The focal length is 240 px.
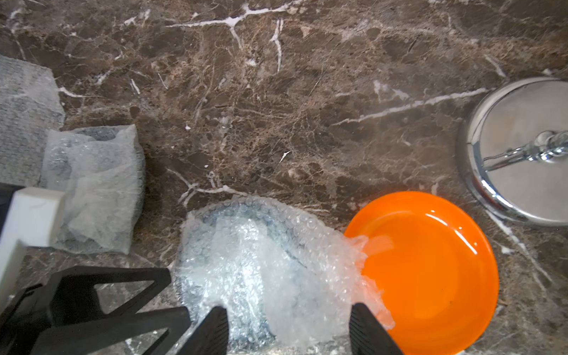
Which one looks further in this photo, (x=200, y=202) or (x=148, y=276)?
(x=200, y=202)

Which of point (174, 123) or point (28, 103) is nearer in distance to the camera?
point (174, 123)

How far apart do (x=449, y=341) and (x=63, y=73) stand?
0.594 metres

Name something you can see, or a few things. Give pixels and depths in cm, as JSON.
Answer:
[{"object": "bright orange dinner plate", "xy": [435, 277], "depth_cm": 24.7}]

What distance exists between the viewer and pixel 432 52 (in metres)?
0.284

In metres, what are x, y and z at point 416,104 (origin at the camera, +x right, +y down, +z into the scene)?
(0.156, -0.079, 0.278)

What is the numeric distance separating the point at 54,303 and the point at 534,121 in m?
0.438

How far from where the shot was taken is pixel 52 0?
392 mm

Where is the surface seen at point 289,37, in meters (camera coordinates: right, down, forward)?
(0.007, -0.171, 0.317)

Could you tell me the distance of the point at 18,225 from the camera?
0.456 feet

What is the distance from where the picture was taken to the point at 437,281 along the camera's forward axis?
246mm

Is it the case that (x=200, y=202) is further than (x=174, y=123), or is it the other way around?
(x=174, y=123)

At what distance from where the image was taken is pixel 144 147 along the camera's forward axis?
32.6 centimetres

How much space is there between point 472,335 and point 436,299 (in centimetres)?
3.8

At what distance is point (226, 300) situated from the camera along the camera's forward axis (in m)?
0.243

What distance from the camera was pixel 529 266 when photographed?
0.777 feet

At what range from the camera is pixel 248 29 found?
1.076 feet

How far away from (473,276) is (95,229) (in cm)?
41.8
